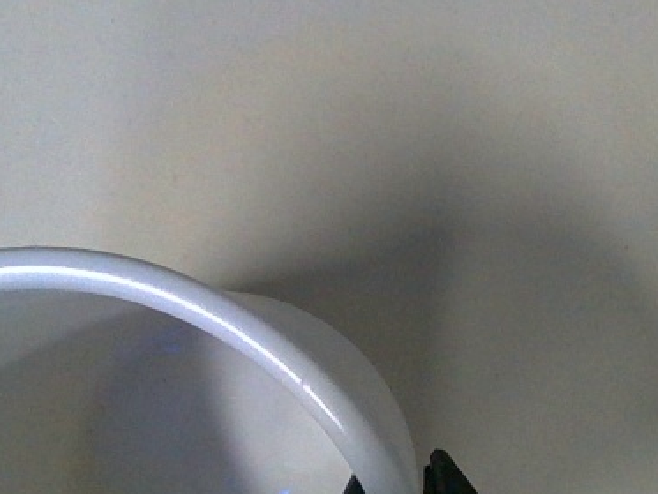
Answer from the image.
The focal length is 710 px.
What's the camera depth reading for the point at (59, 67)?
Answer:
187 millimetres
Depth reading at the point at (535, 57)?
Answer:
183 millimetres
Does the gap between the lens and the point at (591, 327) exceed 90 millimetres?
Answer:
yes
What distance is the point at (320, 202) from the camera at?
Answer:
177 millimetres
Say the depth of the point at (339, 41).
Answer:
186 millimetres
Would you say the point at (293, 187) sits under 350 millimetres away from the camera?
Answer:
yes
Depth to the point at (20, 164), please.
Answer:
182 millimetres
